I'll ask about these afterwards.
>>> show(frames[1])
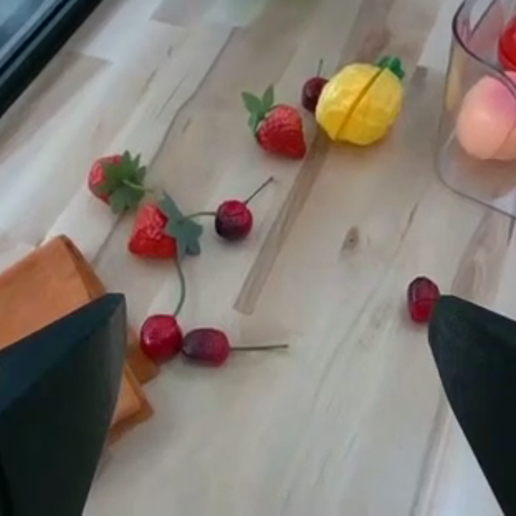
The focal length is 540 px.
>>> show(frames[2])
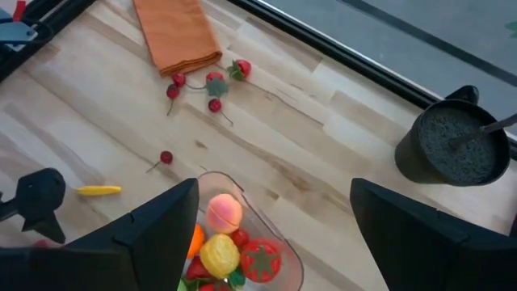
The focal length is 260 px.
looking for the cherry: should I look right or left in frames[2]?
left
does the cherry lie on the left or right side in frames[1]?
right
